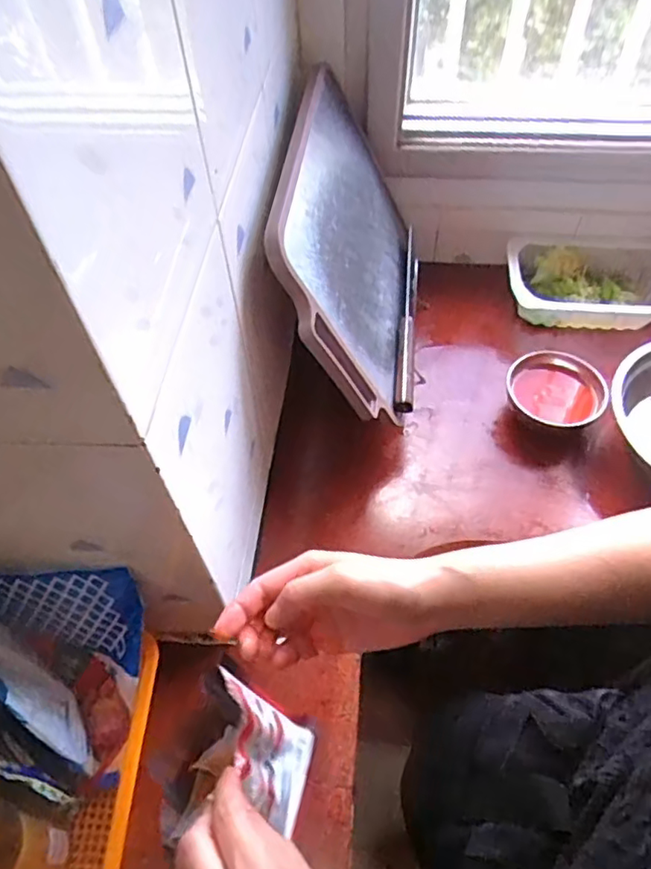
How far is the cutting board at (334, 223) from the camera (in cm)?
66.8
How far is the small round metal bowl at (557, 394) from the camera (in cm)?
73.8
